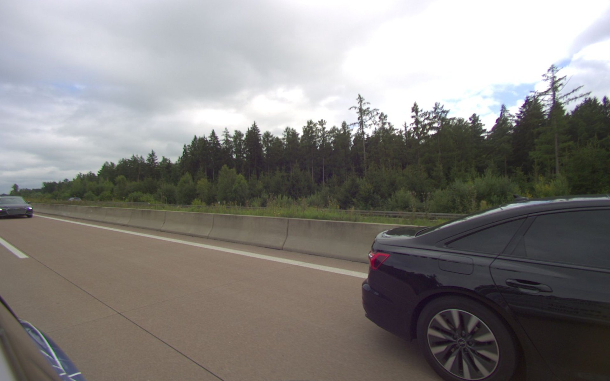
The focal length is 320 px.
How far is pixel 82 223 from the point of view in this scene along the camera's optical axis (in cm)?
1736

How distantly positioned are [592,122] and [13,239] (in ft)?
313

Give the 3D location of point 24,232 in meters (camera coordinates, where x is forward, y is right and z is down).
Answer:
(13.55, -11.77, 1.77)

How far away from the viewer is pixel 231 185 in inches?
2577

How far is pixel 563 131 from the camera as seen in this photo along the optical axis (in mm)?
57703

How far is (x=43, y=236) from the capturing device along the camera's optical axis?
12.2m

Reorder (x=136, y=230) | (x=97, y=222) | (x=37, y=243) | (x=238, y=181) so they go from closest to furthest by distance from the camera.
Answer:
1. (x=37, y=243)
2. (x=136, y=230)
3. (x=97, y=222)
4. (x=238, y=181)

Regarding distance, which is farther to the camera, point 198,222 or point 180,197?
point 180,197

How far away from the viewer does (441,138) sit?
77563mm

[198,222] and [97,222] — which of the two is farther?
[97,222]

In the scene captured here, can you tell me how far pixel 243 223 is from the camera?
966 cm

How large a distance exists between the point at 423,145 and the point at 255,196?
43.8 m

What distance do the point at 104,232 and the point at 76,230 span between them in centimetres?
181

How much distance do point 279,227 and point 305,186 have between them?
52.6 meters

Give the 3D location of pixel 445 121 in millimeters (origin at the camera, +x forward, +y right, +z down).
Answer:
(74880, 34388, -15513)

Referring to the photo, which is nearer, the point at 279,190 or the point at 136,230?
the point at 136,230

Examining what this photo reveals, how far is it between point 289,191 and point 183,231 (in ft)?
165

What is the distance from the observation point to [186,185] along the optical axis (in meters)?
77.2

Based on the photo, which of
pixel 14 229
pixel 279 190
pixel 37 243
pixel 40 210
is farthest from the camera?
pixel 279 190

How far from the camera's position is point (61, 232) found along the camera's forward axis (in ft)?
43.0

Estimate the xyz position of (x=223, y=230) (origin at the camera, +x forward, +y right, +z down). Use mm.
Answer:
(10242, -2471, 1285)

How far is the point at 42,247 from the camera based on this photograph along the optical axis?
934 centimetres

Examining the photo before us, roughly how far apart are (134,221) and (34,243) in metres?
4.99
